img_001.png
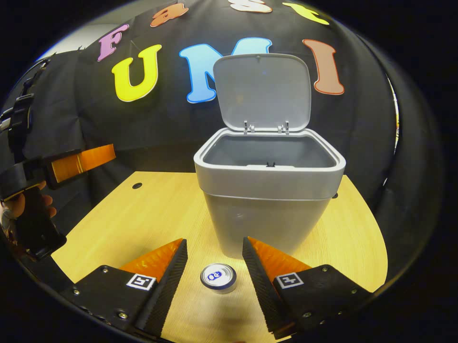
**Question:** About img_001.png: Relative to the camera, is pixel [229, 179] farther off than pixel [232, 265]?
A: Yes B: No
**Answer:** B

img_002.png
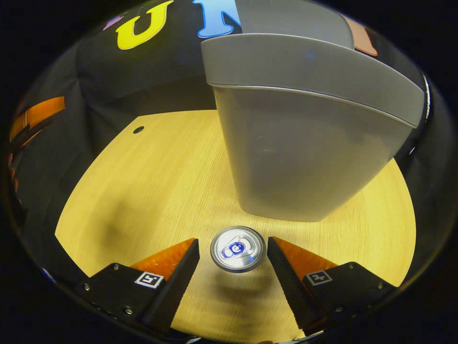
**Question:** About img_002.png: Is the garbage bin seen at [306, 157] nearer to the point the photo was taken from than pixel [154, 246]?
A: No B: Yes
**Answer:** B

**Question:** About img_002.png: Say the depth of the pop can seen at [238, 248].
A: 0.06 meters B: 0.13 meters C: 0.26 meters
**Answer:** B

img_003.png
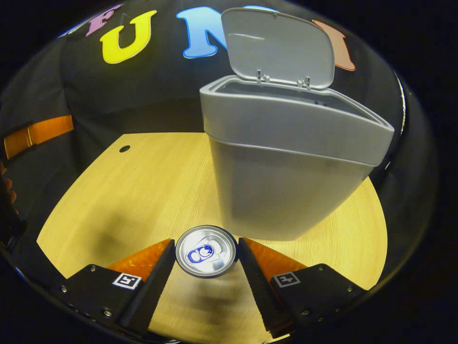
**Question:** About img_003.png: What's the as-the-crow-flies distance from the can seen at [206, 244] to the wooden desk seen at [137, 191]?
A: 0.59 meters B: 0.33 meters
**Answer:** B

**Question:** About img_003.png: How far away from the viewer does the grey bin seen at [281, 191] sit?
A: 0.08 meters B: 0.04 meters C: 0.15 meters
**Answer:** C

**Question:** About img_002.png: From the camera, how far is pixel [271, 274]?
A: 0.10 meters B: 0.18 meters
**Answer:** B

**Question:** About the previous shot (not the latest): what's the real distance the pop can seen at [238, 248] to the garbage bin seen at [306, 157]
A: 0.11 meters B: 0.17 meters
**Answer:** A

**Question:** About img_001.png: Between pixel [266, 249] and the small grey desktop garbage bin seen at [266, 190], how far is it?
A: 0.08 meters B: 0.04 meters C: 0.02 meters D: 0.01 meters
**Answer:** A

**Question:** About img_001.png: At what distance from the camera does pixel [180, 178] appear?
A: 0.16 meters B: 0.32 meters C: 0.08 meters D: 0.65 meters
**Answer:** D

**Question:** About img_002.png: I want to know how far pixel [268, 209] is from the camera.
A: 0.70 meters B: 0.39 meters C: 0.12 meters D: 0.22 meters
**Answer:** D

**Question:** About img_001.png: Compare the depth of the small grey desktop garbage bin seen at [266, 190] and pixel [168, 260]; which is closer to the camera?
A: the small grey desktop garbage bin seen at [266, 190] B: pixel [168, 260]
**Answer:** B

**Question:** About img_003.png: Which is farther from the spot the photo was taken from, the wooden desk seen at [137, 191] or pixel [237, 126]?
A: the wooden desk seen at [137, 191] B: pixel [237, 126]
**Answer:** A

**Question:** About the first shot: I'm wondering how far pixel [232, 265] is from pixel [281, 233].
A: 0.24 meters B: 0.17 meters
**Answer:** B

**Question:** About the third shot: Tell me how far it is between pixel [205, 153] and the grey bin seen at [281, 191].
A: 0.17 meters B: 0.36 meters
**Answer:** B

